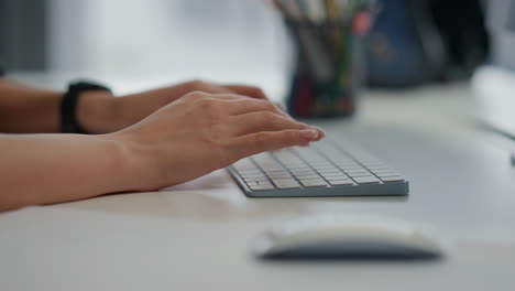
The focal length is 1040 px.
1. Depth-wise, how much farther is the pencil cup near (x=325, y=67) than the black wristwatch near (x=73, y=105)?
Around 0.17 m, I think.
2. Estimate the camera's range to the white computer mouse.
I'd say 0.59 m.
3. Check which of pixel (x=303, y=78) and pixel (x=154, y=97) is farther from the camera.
Pixel (x=303, y=78), it's more distant.
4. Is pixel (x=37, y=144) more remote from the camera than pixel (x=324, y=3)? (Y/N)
N
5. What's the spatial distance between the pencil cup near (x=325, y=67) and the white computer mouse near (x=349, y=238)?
Straight line: 0.53 m.
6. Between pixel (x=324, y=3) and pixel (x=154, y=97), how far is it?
That's roughly 0.28 m.
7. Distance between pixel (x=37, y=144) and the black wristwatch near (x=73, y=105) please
0.23 m
